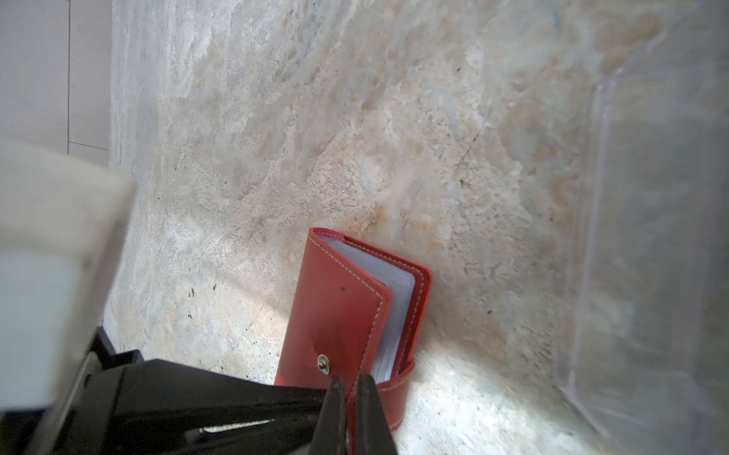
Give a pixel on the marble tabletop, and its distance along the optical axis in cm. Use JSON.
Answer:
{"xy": [276, 156], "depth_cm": 19.4}

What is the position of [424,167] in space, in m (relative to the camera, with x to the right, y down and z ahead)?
(0.029, -0.027, 0.130)

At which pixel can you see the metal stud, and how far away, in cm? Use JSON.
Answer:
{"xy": [323, 362], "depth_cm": 12.4}

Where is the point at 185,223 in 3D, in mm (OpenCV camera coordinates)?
(-198, -4, 277)

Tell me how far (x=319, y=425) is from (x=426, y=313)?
73 millimetres

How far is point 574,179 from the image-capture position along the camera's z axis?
0.324 ft

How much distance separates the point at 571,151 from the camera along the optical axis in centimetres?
10.0

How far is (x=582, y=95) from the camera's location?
9.9 cm

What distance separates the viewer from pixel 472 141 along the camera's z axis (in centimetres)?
11.9

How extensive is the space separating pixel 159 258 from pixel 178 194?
9.3cm

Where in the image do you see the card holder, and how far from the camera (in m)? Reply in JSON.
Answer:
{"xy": [336, 311], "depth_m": 0.123}

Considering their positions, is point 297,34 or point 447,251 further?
point 297,34

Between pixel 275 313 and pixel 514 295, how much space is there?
0.156 meters

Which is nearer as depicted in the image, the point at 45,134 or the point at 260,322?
the point at 260,322

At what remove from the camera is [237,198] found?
0.221 meters

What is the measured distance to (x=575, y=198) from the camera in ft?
0.323

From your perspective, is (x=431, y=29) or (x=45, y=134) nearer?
(x=431, y=29)

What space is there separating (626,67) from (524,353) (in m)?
0.100

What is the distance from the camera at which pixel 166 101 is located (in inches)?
12.23

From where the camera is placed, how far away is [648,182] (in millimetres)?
89
